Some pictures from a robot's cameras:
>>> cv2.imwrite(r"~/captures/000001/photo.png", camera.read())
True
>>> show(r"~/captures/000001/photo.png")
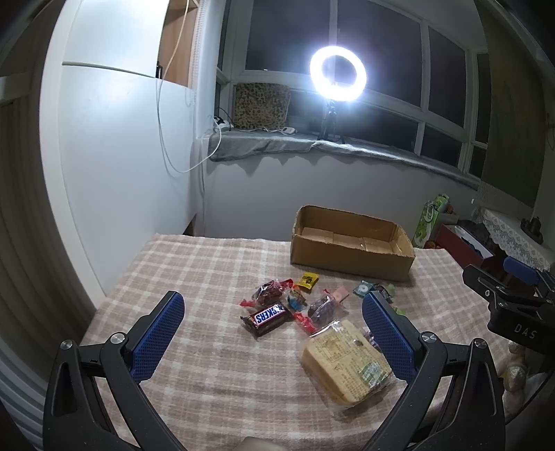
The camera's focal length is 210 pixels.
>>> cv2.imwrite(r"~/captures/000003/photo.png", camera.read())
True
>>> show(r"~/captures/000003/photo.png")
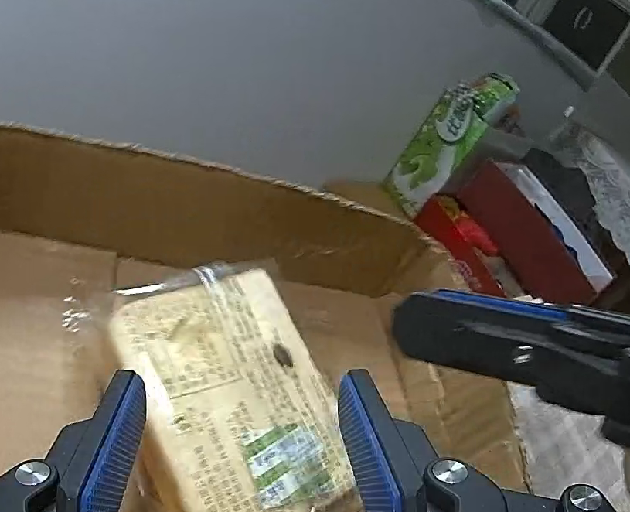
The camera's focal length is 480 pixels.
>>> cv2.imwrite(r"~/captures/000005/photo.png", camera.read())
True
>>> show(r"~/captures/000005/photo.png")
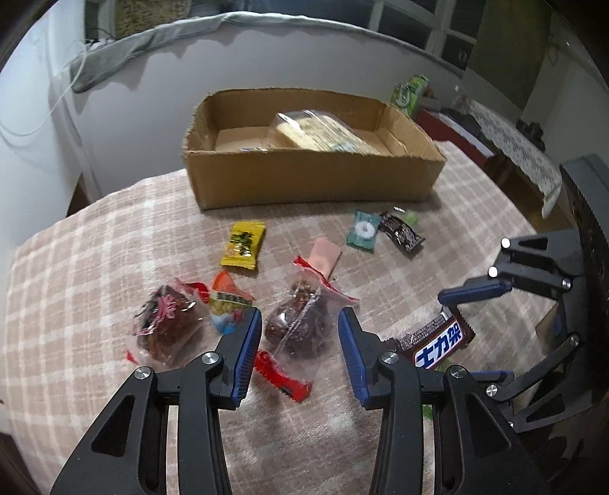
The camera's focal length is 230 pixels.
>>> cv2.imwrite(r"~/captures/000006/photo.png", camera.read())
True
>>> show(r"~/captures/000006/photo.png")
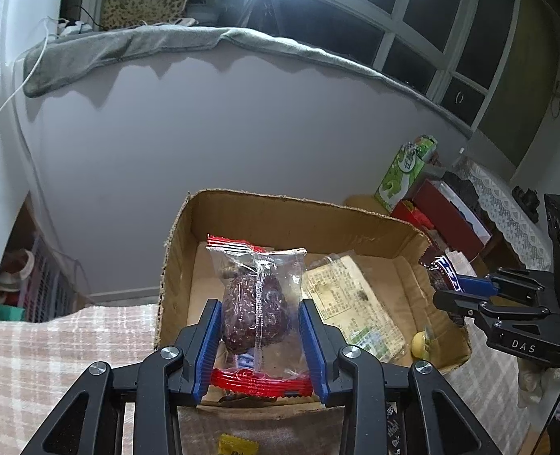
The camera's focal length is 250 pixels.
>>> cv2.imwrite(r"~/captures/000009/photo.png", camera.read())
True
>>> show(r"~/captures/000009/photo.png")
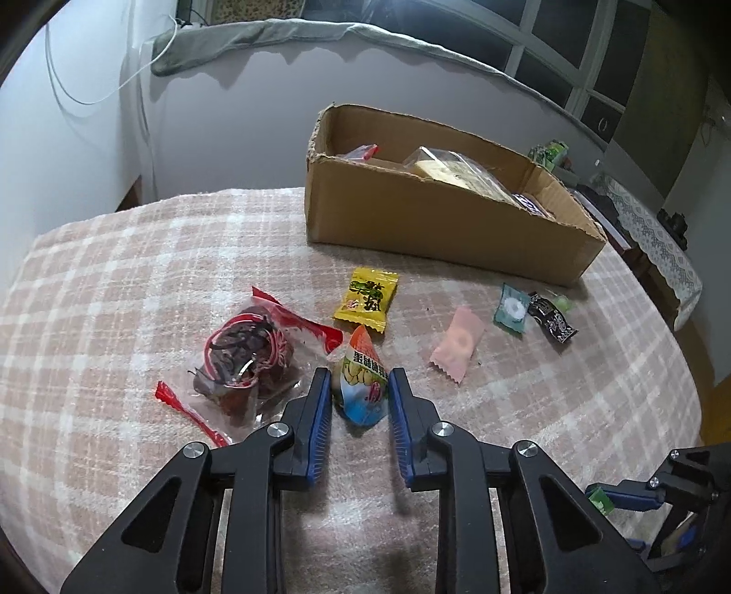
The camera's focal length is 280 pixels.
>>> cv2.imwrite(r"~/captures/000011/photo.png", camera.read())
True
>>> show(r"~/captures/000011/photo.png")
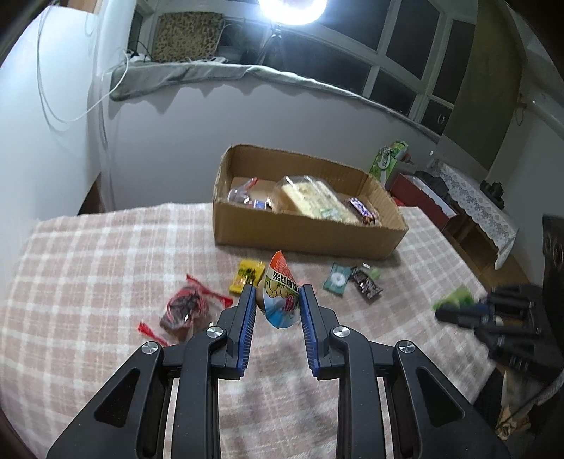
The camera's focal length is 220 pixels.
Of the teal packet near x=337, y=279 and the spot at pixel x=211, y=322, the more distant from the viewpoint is the teal packet near x=337, y=279.
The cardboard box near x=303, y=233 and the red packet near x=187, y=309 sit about 146 millimetres from each other.
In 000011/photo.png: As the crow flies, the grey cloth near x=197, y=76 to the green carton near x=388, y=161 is 814 millimetres.
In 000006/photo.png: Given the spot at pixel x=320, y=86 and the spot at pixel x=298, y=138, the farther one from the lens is the spot at pixel x=298, y=138.
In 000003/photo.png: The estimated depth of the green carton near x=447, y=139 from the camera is 823 millimetres.
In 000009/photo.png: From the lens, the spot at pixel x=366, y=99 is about 505 millimetres away.
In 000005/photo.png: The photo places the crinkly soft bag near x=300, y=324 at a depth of 131 millimetres.
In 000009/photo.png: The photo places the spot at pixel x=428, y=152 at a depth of 219 millimetres.
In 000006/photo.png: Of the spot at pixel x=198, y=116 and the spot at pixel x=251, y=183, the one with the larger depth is the spot at pixel x=251, y=183.
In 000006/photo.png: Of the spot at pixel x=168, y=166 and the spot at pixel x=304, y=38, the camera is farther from the spot at pixel x=304, y=38.
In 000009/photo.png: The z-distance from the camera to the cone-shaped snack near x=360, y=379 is 107 millimetres.
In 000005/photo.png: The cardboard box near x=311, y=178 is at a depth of 193 millimetres.
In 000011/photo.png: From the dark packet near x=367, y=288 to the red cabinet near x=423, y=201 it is 741 millimetres.
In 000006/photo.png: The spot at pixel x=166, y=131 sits 450 millimetres from the camera.
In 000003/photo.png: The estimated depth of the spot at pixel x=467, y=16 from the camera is 684 millimetres.
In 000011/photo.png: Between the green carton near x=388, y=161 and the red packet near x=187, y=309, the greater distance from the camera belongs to the green carton.
